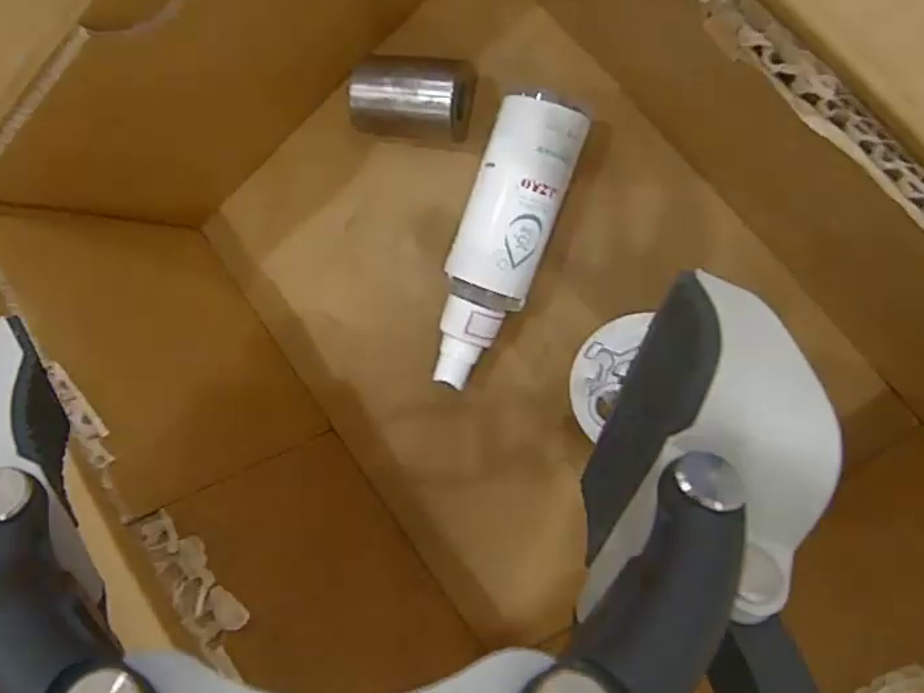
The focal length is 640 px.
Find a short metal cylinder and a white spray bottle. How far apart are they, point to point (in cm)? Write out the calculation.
Short metal cylinder: pixel (408, 99), depth ≈ 30.0 cm
White spray bottle: pixel (512, 211), depth ≈ 26.9 cm
Gap across the image ≈ 7.0 cm
Depth gap = 30.0 − 26.9 = 3.1 cm
Distance = √(gap across the image² + depth gap²) = √(7.0² + 3.1²) = 7.7 cm
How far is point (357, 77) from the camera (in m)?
0.311
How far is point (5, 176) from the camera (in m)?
0.248
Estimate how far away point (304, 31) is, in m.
0.291
